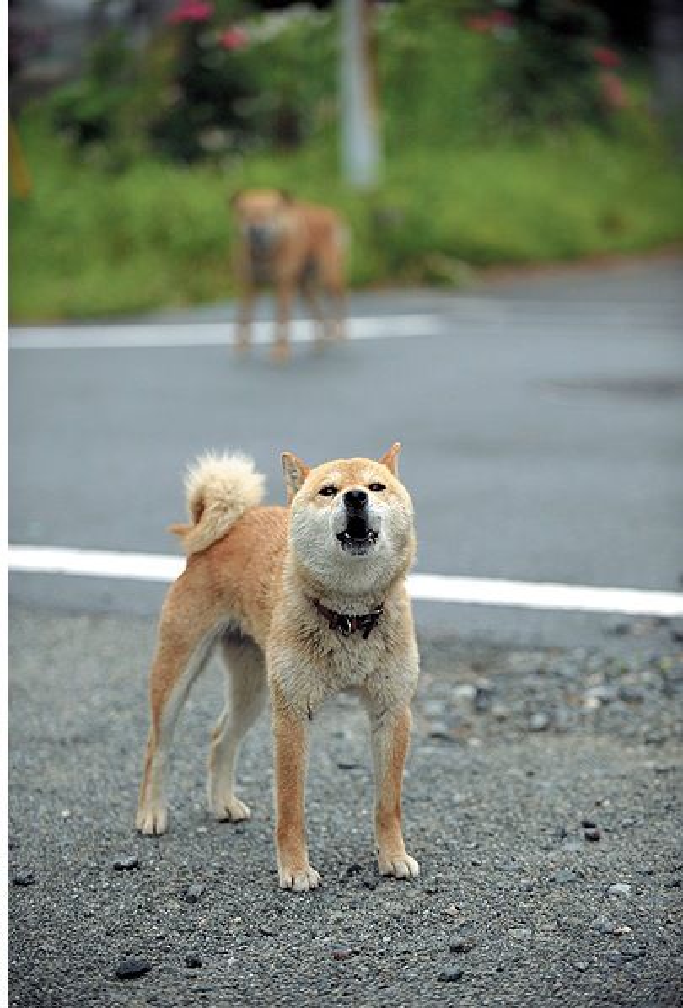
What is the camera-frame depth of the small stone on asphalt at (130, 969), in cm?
389.8
